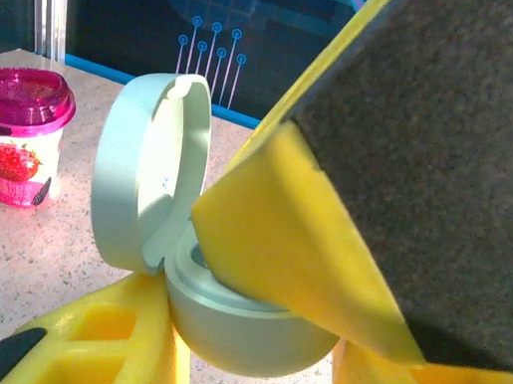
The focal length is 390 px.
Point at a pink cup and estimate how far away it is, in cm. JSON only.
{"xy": [17, 109], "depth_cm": 30.8}
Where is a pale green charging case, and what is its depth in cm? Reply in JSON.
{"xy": [136, 236], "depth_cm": 6.3}
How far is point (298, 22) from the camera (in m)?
0.63
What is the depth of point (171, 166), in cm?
10.5
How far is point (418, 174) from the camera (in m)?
0.04
